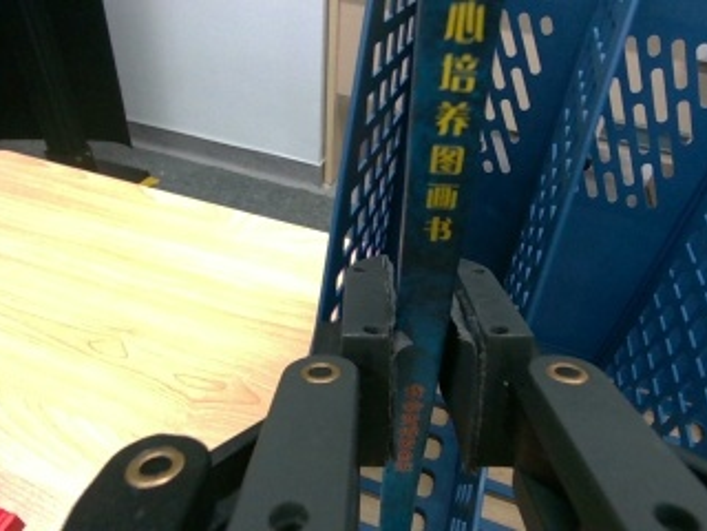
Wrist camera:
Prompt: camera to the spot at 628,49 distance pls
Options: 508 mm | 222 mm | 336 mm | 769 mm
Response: 222 mm

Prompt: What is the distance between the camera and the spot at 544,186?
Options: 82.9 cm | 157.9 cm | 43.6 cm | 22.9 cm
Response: 22.9 cm

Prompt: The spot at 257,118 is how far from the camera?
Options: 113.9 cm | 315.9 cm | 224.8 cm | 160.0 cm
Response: 160.0 cm

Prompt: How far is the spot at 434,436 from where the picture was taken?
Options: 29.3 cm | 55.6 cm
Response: 29.3 cm

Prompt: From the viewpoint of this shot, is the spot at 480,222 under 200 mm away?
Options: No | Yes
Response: No

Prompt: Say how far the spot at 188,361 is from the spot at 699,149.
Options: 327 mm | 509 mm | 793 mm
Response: 327 mm

